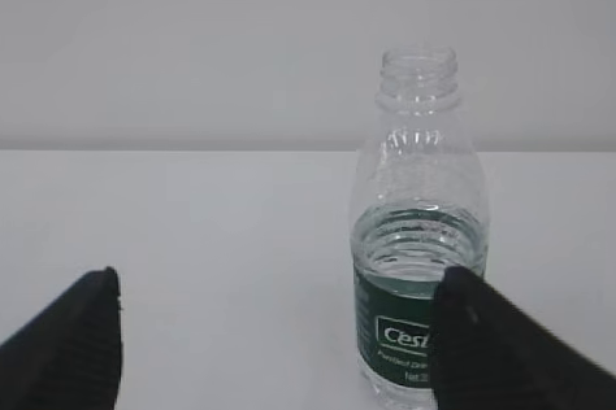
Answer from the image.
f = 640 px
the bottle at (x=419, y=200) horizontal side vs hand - Right.
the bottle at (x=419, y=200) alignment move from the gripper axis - Right 6.5 centimetres, then down 5.5 centimetres.
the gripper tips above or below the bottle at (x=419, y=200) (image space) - Below.
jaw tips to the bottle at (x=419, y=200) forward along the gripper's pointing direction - 13.6 centimetres.
